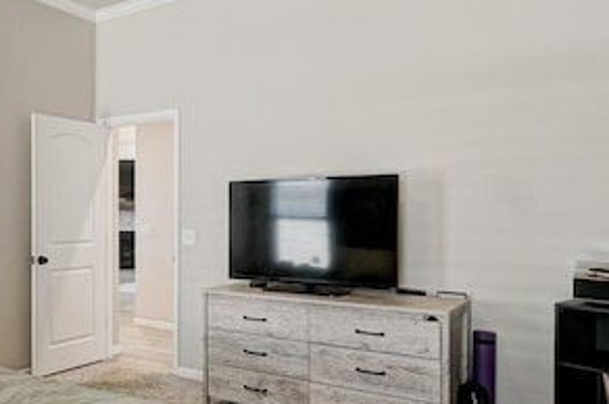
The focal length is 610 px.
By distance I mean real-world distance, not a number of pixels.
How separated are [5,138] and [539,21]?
3.46m

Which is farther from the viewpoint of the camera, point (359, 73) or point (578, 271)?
point (359, 73)

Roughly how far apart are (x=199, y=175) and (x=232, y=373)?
5.06 feet

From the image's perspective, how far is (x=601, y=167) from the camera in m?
3.43

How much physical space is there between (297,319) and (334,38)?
1.83m

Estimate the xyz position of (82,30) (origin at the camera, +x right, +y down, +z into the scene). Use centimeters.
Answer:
(-186, -144, 487)

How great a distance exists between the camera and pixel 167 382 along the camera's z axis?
4385 mm

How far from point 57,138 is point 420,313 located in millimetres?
2963

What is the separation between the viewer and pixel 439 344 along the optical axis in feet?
10.6

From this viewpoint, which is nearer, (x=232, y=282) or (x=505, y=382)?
(x=505, y=382)

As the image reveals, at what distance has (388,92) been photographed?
3934 millimetres

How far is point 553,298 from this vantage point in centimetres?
350

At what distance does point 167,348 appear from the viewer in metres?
5.57

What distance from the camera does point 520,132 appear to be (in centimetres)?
360

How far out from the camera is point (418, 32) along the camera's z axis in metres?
3.87

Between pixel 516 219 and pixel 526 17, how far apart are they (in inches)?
42.7

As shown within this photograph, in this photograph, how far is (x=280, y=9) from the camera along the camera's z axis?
428 cm

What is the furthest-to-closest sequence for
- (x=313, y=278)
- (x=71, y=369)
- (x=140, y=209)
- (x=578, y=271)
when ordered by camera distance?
(x=140, y=209), (x=71, y=369), (x=313, y=278), (x=578, y=271)

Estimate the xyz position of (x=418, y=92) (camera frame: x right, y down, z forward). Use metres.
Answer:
(0.63, -0.64, 3.85)

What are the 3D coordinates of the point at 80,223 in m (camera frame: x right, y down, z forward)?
(-1.82, 0.18, 4.69)

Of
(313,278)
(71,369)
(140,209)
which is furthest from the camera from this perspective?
(140,209)

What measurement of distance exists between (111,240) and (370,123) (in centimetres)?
243
